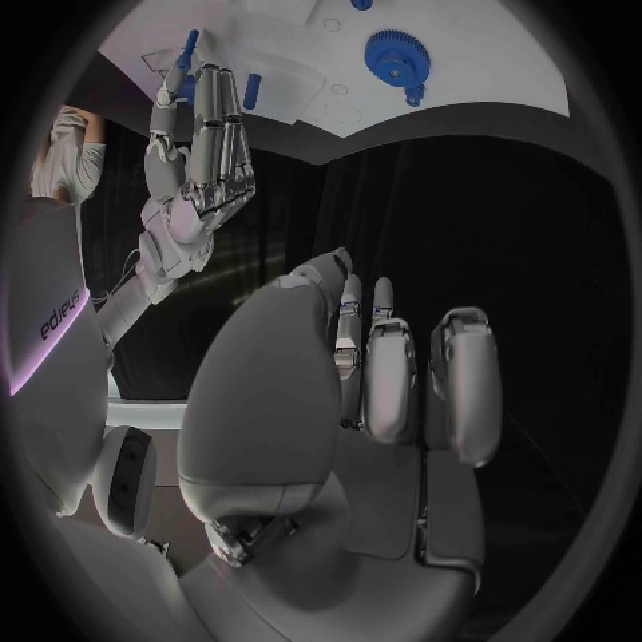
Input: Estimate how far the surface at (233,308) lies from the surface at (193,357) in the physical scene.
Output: 46.9 centimetres
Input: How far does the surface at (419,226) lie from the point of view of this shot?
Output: 42.7 centimetres
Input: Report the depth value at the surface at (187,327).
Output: 103.1 centimetres
